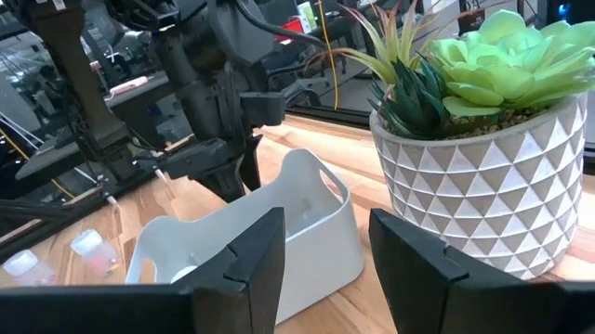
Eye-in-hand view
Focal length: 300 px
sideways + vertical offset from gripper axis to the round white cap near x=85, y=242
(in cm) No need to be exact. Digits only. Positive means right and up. -30, -18
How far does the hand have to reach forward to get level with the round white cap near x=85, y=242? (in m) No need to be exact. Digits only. 0.24
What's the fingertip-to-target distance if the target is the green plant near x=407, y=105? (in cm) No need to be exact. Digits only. 11
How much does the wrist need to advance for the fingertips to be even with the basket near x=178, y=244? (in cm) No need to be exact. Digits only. 19
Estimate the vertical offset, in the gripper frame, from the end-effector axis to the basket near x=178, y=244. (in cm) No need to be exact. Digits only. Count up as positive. -14
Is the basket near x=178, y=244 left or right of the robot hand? left
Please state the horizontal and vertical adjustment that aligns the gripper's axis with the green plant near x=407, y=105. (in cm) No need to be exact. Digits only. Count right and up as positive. 5, 3
